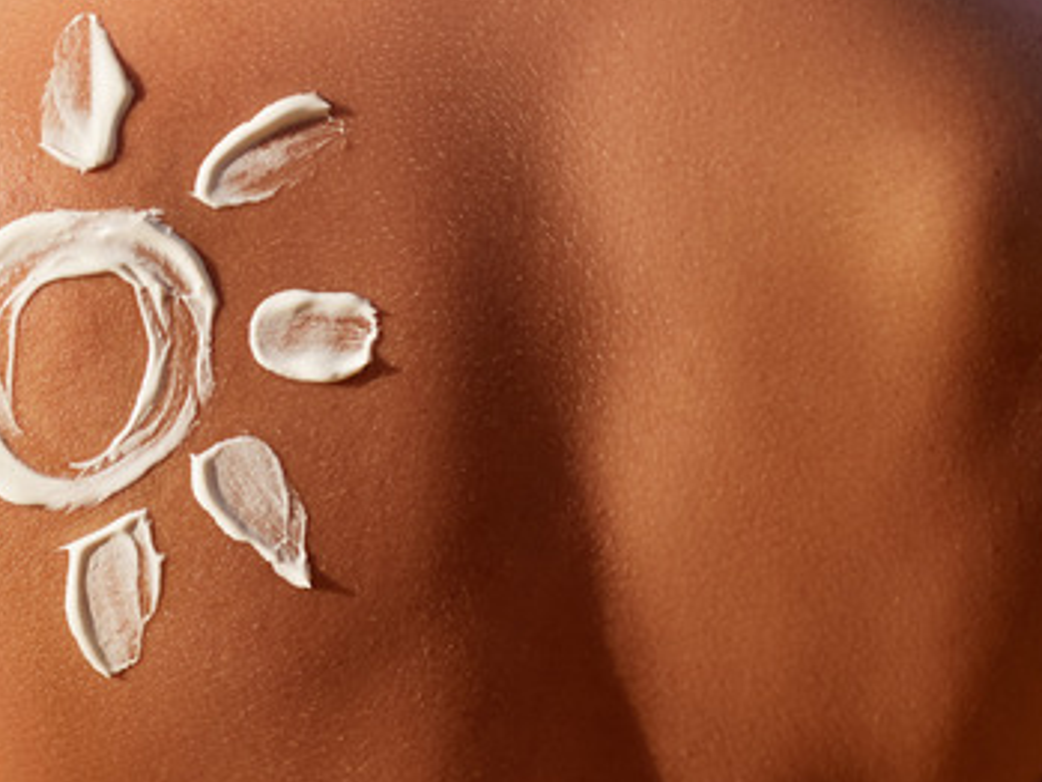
<question>How far away from the viewer does the circular cream ring sit? Tell me briefly.</question>
<answer>It's 63.2 centimeters away.</answer>
<question>How far into the scene is the sunscreen sun drawing, counting from the camera? Tell me briefly.</question>
<answer>I'd say 63.0 centimeters.</answer>
<question>From where this photo was taken, how far away is the point at x=103, y=517? Tell me briefly.</question>
<answer>It's about 64.0 centimeters away.</answer>
